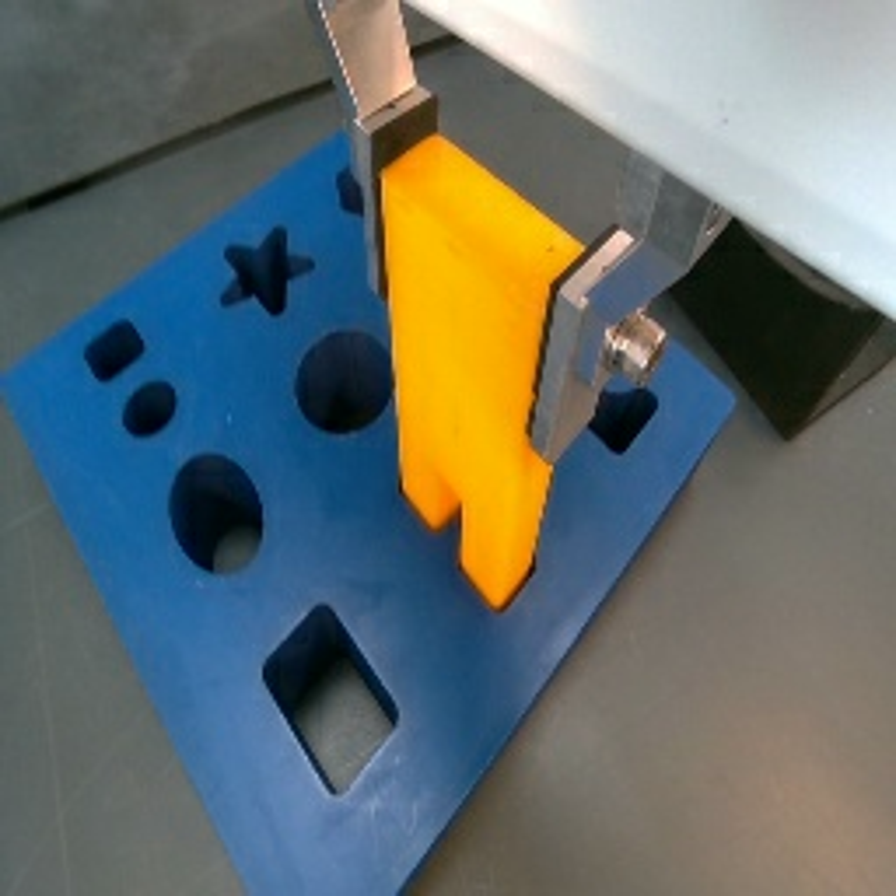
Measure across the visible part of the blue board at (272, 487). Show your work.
Physical span ≈ 23.6 cm
Edge pixels: (57, 340), (548, 676)
Apparent span = sqrt((548 - 57)^2 + (676 - 340)^2) = 595 px
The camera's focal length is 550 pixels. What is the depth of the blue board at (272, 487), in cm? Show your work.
Depth = focal length * physical span / apparent span = 550 * 23.6 / 595 = 21.8 cm
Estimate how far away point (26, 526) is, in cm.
26.2
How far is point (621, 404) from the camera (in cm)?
24.4
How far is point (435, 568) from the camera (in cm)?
20.3
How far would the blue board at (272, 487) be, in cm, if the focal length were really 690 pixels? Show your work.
Depth = focal length * physical span / apparent span = 690 * 23.6 / 595 = 27.4 cm
